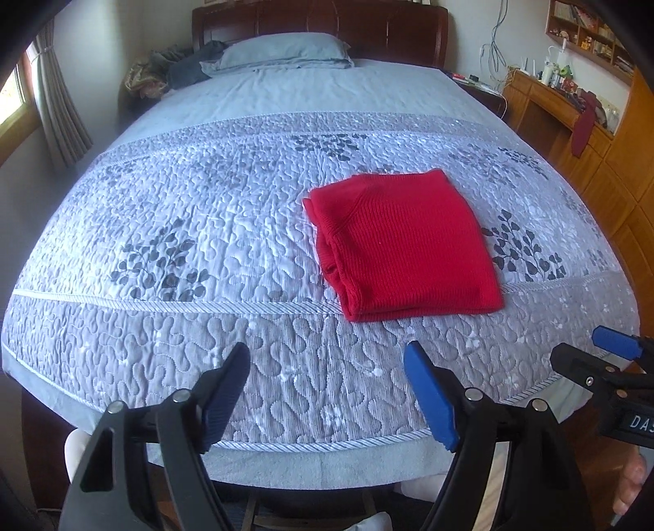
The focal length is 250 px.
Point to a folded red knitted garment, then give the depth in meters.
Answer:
(404, 245), 0.303 meters

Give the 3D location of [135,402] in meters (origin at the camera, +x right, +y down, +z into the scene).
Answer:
(-0.229, 0.149, 0.208)

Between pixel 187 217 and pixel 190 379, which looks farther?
pixel 187 217

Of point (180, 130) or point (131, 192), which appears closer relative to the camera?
point (131, 192)

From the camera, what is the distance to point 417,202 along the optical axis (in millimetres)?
339

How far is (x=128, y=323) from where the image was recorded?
0.259 metres

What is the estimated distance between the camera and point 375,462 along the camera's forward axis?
20.9 cm

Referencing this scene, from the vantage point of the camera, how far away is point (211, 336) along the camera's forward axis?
26.2cm

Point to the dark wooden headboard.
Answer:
(318,20)

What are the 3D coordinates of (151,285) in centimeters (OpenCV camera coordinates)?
(-25.1, 1.1, 29.6)

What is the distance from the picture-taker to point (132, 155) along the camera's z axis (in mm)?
538

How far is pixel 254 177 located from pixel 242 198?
0.252 ft

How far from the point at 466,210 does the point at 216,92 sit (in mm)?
1116

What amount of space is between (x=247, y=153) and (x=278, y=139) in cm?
9.3

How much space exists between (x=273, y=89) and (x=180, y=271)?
0.897m

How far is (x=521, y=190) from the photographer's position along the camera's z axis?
1.392ft

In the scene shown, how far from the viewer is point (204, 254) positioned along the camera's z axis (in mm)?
337

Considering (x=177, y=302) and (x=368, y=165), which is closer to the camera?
(x=177, y=302)

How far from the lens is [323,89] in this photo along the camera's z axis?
77.5 cm

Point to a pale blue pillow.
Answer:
[286, 50]
